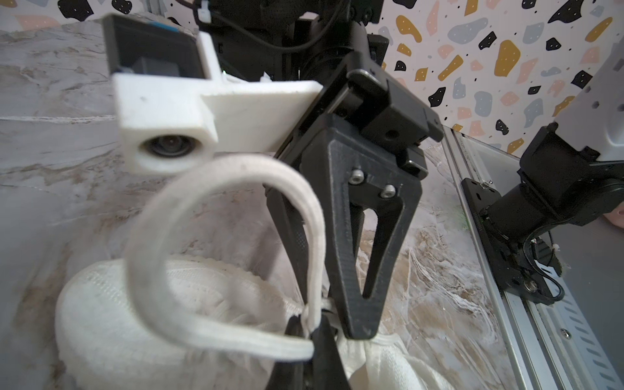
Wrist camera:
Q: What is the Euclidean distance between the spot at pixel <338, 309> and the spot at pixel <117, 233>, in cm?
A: 19.3 cm
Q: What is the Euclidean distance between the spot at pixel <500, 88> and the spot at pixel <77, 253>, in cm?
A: 73.3 cm
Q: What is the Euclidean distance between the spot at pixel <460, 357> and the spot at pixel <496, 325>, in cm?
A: 7.0 cm
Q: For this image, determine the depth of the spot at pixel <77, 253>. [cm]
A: 16.3 cm
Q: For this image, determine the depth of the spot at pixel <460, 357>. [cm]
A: 20.0 cm
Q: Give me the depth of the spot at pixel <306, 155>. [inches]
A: 3.9 in
